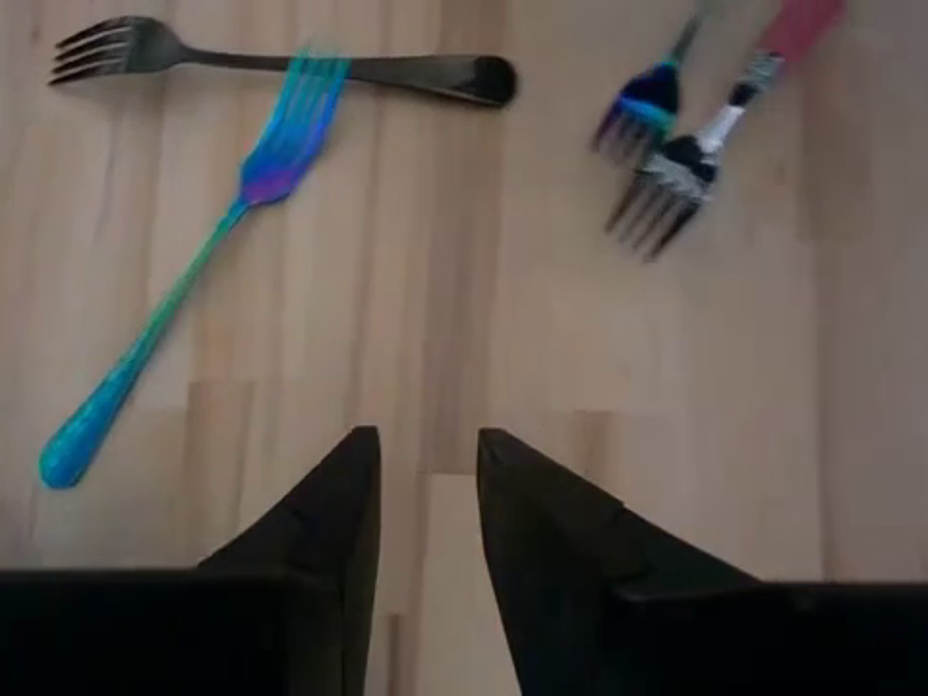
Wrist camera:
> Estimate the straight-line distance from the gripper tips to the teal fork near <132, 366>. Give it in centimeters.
approx. 18.2 centimetres
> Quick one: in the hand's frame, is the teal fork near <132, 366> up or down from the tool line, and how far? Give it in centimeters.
down: 3.5 centimetres
